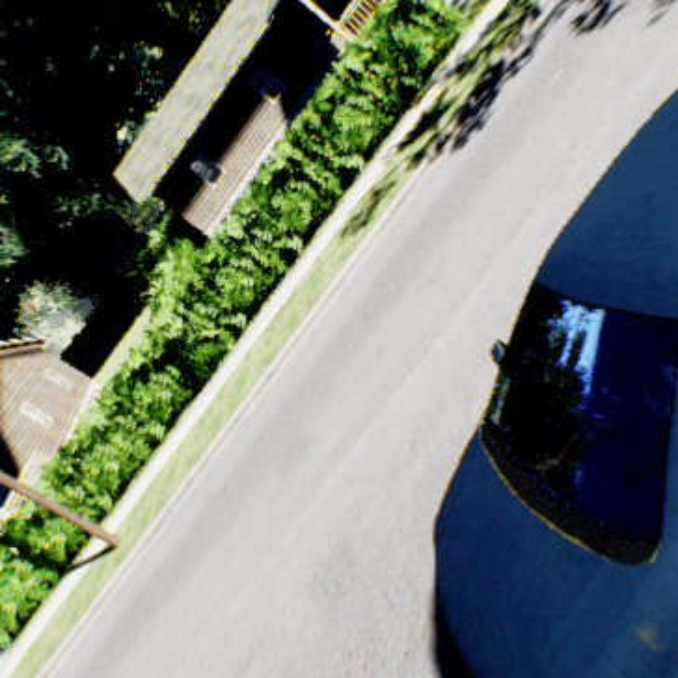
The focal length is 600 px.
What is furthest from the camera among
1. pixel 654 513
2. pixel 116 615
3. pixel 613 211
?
pixel 116 615

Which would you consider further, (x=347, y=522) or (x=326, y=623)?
(x=347, y=522)

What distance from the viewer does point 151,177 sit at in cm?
2701

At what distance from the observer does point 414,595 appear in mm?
5492

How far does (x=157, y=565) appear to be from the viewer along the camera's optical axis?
10887 millimetres

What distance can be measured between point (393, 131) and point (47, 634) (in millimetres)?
14583

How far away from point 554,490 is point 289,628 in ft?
14.1

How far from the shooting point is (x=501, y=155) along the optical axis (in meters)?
9.13

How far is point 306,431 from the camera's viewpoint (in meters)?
9.07

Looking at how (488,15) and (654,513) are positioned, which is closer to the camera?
(654,513)

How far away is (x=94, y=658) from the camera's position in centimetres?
1075

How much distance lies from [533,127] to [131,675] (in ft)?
33.0

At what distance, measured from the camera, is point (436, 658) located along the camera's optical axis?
4.94 m

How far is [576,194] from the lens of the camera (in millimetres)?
7002

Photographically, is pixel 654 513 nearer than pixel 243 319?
Yes

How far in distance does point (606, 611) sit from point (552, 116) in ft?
24.1

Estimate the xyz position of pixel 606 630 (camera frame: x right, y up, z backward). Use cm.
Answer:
(111, -122, -284)

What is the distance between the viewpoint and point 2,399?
2545 cm

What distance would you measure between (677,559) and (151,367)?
13821 mm

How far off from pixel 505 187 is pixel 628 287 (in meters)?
5.74

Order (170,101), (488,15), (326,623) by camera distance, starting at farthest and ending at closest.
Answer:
(170,101)
(488,15)
(326,623)

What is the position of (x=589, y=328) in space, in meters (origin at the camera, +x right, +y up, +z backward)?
(1.25, 0.07, -3.28)

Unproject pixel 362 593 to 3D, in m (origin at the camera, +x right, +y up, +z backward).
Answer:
(0.17, -2.42, -6.03)
